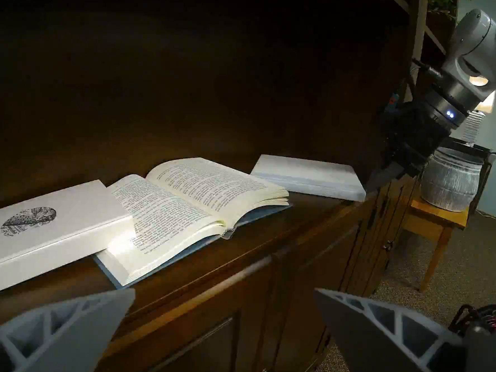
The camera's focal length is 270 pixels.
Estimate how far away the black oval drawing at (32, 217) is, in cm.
33.9
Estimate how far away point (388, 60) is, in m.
0.538
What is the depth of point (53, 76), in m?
0.363
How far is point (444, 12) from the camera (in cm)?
74.0
